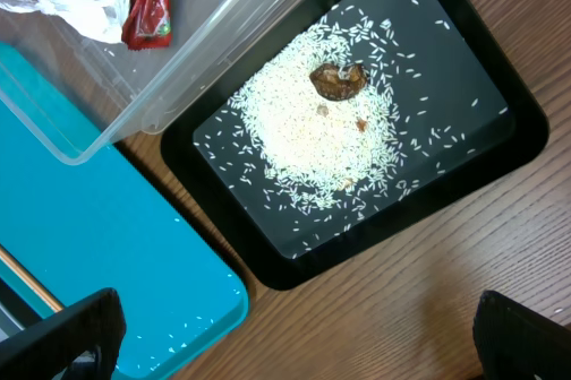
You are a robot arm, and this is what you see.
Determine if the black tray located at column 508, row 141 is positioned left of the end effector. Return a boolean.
False
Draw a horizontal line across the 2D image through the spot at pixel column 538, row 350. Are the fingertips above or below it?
Above
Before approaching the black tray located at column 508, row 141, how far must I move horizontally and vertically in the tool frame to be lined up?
Right: 0.164 m, down: 0.024 m
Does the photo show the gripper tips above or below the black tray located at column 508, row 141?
Below
